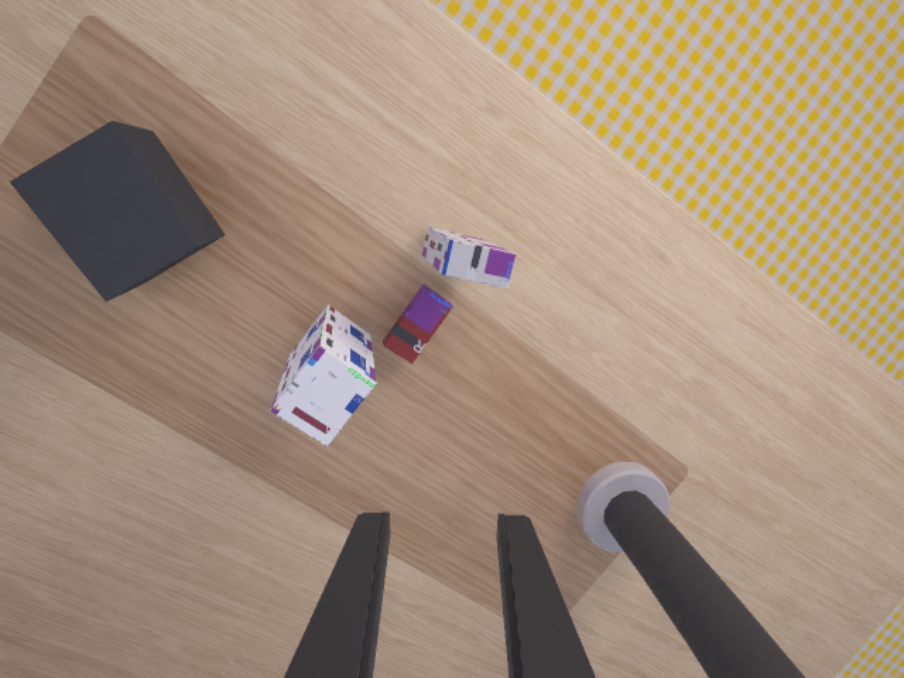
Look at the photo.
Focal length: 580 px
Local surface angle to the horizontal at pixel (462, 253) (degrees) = 0
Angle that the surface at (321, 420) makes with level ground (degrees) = 0
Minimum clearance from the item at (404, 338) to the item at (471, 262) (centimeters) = 2.3
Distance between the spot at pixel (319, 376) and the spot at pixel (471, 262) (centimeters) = 12.1
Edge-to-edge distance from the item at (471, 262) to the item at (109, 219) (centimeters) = 15.4
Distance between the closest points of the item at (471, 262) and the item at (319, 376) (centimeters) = 8.0
